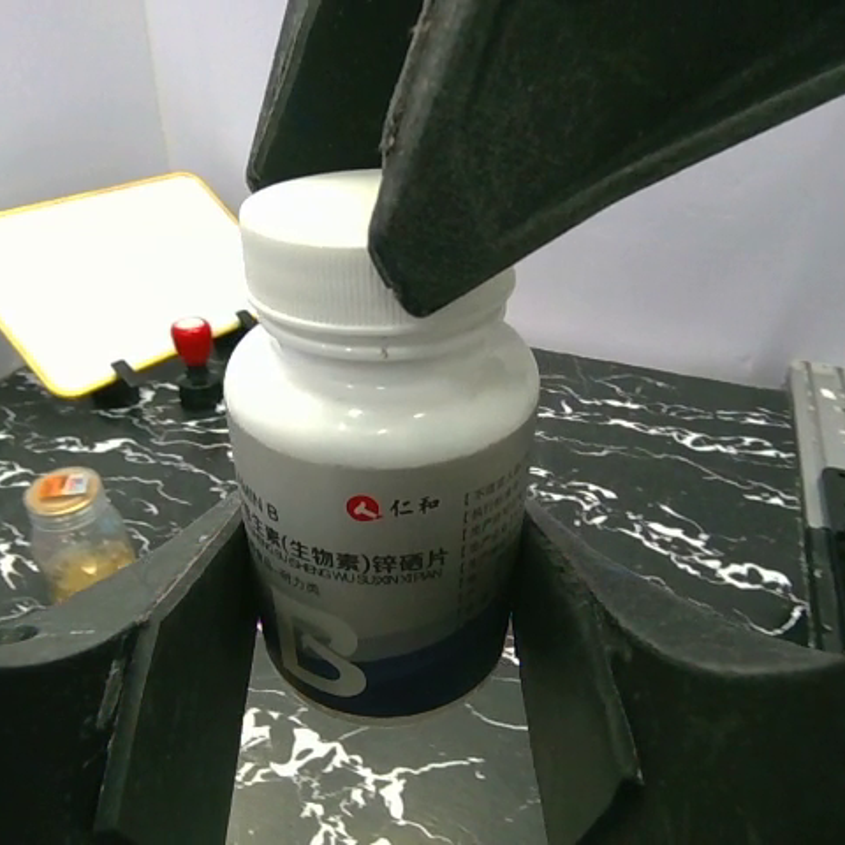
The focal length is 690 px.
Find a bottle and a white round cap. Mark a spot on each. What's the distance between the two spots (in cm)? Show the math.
Bottle: at (381, 421), depth ≈ 9.1 cm
White round cap: at (314, 280), depth ≈ 8.4 cm
Offset across the image ≈ 1.9 cm
Depth offset = 9.1 - 8.4 = 0.7 cm
Distance = √(offset across the image² + depth offset²) = √(1.9² + 0.7²) = 2.0 cm
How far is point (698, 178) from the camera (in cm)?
62.9
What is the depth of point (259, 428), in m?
0.096
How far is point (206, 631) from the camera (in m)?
0.103
